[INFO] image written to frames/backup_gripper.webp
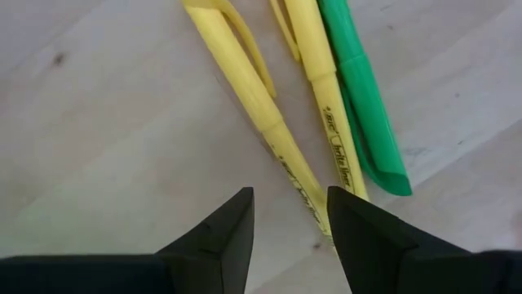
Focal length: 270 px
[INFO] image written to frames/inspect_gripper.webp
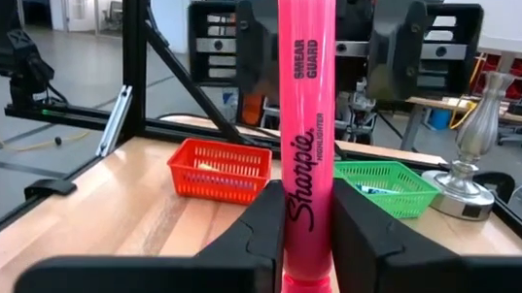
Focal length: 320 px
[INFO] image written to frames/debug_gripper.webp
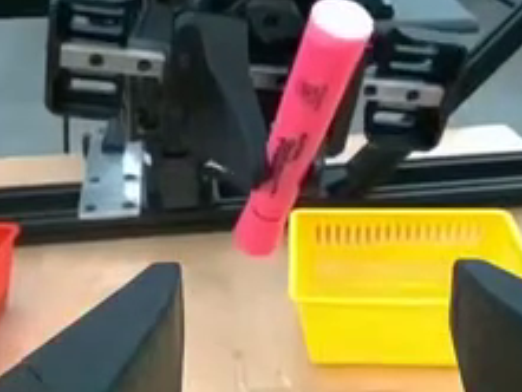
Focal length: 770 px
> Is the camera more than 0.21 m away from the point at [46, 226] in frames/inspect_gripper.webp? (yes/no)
Yes
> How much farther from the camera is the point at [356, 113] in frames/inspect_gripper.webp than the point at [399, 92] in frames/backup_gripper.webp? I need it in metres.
2.099
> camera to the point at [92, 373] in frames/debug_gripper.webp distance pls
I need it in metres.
0.072
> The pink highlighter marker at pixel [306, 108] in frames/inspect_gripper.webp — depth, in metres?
0.091
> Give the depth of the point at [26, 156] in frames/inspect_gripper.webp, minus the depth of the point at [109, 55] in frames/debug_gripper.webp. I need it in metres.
1.807
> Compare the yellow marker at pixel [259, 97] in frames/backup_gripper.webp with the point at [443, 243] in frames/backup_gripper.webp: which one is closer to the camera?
point at [443, 243] in frames/backup_gripper.webp
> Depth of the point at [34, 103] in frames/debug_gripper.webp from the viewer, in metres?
3.027
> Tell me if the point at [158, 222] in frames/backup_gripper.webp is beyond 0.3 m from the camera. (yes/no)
No
